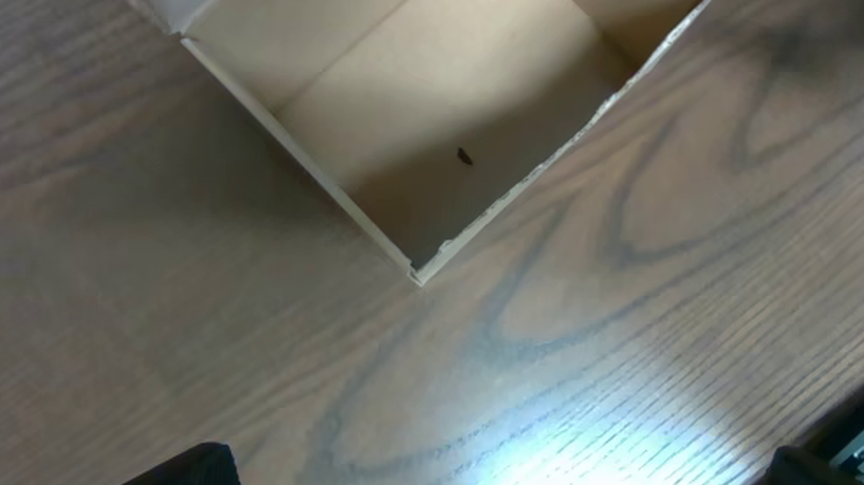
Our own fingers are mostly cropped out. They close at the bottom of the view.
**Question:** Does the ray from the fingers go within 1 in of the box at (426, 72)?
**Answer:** No

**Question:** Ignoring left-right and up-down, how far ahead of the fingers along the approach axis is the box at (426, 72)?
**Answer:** 28.2 cm

